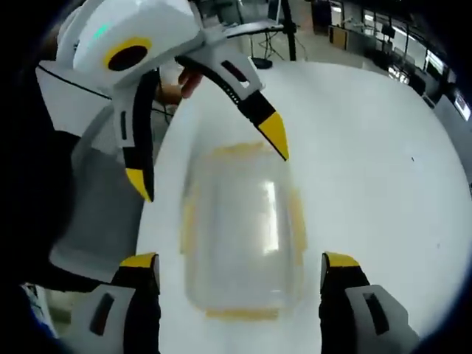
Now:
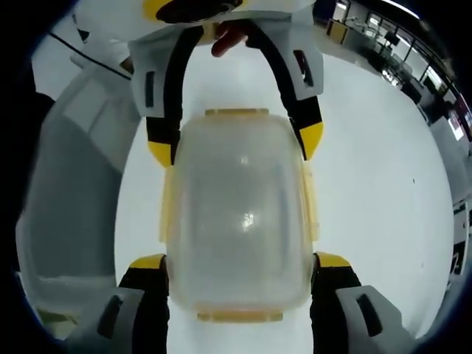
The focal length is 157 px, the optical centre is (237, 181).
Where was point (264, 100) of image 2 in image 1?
hidden
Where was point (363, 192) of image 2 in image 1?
[350, 170]
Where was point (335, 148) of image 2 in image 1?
[320, 137]
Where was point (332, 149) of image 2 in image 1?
[317, 138]
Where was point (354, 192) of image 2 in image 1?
[340, 169]
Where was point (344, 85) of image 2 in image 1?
[332, 86]
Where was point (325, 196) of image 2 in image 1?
[310, 174]
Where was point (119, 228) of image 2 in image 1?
[148, 211]
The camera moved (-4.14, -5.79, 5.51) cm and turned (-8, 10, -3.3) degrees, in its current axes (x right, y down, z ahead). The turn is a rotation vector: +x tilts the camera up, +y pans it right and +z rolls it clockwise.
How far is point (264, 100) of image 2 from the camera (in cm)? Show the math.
Same point in image 1: hidden, so can't triangulate
Depth by eye ≈ 24.2 cm
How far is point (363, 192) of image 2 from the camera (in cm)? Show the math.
Same point in image 1: (350, 170)
Lens distortion: too large to triangulate
Depth by eye ≈ 18.2 cm
